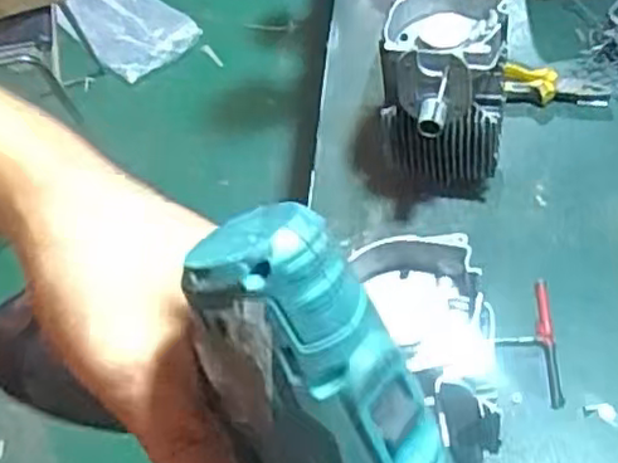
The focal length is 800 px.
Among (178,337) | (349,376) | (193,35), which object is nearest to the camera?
(349,376)

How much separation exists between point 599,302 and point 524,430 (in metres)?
0.169

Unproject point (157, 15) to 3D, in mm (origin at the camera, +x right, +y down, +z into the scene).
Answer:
(-409, -595, 2227)

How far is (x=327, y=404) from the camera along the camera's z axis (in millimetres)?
237

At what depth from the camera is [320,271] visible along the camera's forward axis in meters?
0.234

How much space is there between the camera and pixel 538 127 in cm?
94.5

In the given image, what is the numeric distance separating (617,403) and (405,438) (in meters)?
0.550

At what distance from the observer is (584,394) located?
73.4cm

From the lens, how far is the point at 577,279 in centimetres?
82.7

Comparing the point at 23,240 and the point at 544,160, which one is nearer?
the point at 23,240

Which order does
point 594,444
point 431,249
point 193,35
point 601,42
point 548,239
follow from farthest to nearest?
point 193,35 > point 601,42 > point 548,239 > point 594,444 > point 431,249

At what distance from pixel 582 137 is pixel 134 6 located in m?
1.668

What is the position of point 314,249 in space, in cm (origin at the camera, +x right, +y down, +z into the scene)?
(0.2, 0.5, 23.4)

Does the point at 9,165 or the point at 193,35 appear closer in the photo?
the point at 9,165

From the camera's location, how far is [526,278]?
2.714ft

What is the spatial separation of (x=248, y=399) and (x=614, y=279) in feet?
2.171

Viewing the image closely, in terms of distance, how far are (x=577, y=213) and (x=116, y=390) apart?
0.706 m

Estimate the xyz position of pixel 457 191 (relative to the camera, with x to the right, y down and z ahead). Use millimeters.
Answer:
(166, -44, 877)

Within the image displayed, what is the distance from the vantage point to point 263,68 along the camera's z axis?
208.0 cm

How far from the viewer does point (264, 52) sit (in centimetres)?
213.8

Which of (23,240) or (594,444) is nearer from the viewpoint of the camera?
(23,240)

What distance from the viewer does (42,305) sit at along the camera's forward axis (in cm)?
28.6

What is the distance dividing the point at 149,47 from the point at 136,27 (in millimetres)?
78
